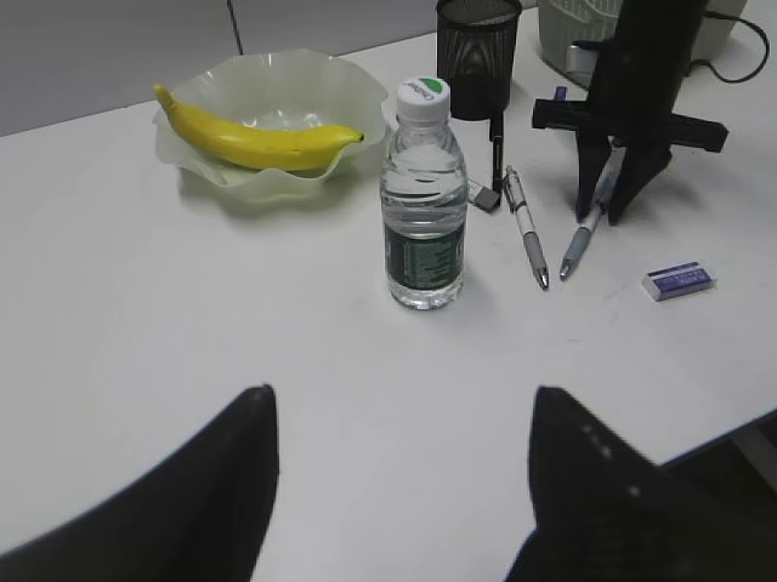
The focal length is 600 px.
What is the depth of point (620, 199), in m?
0.49
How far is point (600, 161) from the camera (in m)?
0.48
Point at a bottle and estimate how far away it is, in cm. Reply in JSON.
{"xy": [425, 170], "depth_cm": 36.4}
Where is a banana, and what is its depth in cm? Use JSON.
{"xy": [293, 150], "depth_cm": 53.6}
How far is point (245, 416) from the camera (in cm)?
10.2
